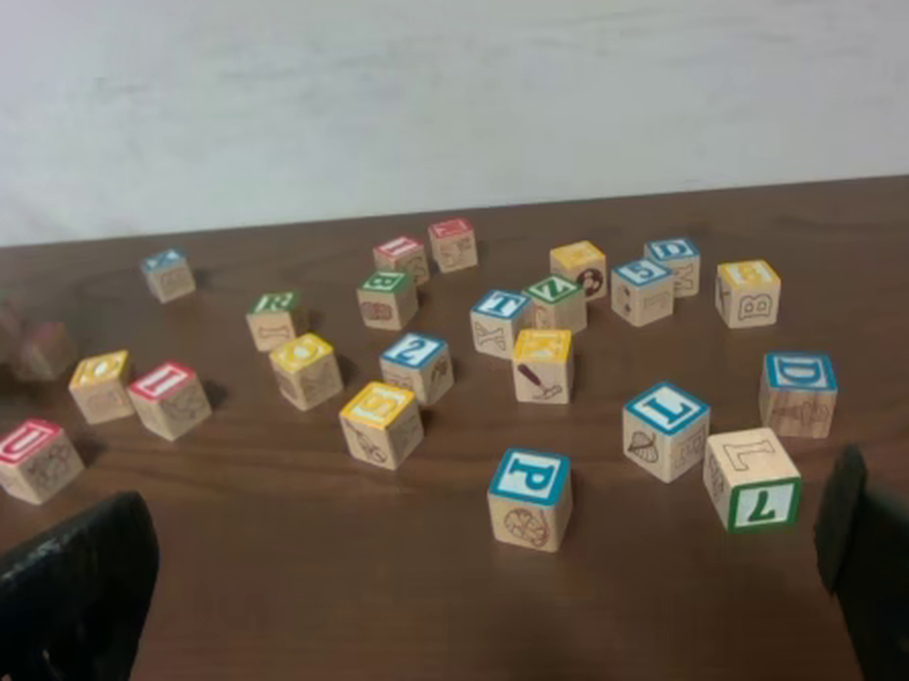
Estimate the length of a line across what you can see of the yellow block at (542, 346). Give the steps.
True span ≈ 2.9 cm
Opposite edges: (516, 346), (569, 346)
Span in the image = 569 - 516 = 53 px
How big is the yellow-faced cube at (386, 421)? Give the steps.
True span ≈ 4.7 cm
Opposite edges: (353, 455), (413, 394)
Span in the image = sqrt((413 - 353)^2 + (455 - 394)^2) = 86 px
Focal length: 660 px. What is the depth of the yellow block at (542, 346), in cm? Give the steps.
Distance = focal length * true span / span in the image = 660 * 2.9 / 53 = 36.1 cm
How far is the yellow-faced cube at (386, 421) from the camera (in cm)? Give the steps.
Distance = focal length * true span / span in the image = 660 * 4.7 / 86 = 36.1 cm
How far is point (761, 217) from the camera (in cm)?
54.5
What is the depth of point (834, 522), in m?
0.093
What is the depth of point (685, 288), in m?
0.445
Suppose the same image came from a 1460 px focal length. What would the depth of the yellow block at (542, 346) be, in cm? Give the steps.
Distance = focal length * true span / span in the image = 1460 * 2.9 / 53 = 79.9 cm
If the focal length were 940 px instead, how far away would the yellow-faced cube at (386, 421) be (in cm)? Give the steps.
Distance = focal length * true span / span in the image = 940 * 4.7 / 86 = 51.4 cm
